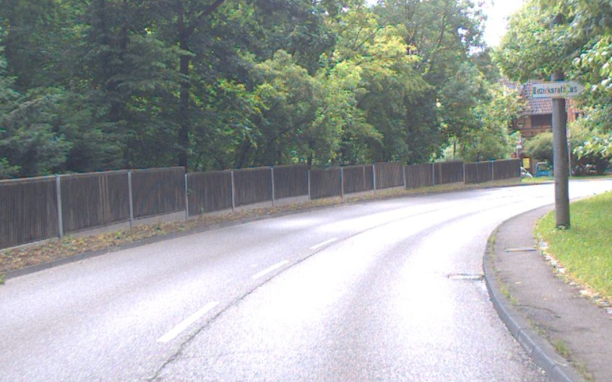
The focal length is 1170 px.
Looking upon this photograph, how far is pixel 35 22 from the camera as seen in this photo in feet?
103

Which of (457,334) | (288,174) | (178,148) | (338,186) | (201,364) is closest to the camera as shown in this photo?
(201,364)

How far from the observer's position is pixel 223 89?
31.3 metres

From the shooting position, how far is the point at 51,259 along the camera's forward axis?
17787 mm

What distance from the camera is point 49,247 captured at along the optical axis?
1881cm

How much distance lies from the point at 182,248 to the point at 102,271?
16.4ft

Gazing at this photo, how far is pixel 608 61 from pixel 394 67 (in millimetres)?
38251

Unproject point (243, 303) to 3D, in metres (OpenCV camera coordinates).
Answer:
(-0.72, 1.23, 13.45)

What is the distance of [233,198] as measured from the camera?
103 feet

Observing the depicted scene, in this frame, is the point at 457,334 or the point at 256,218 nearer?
the point at 457,334

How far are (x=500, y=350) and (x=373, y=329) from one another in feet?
4.59

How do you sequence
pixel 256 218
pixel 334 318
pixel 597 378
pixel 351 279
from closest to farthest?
1. pixel 597 378
2. pixel 334 318
3. pixel 351 279
4. pixel 256 218

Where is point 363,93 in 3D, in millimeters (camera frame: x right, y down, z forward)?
(2348, -3790, 47659)

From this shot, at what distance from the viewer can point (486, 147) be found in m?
68.5

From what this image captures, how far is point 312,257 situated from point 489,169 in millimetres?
41736

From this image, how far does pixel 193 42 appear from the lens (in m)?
30.7

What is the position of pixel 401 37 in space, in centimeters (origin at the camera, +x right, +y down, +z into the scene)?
(418, -643, 5099)

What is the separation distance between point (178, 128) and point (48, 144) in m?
8.73

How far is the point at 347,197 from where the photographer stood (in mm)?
43304

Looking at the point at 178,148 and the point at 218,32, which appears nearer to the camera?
the point at 178,148

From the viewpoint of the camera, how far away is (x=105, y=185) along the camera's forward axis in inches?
871

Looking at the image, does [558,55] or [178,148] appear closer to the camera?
[558,55]

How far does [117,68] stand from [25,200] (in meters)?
10.2
